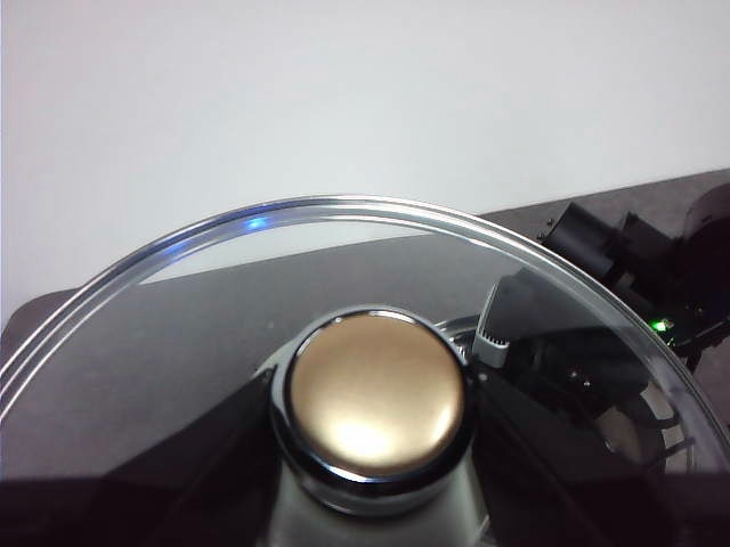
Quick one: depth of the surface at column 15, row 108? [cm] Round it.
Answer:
I'd estimate 70 centimeters.
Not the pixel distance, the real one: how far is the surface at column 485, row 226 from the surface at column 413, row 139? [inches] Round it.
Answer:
Approximately 26 inches.
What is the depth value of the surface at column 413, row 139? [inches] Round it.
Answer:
Estimated at 33 inches.
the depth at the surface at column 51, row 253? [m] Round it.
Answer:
Its depth is about 0.80 meters.
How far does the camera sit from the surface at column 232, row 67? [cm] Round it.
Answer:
Maybe 73 centimeters.
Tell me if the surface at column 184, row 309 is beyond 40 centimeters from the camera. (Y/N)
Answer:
Y
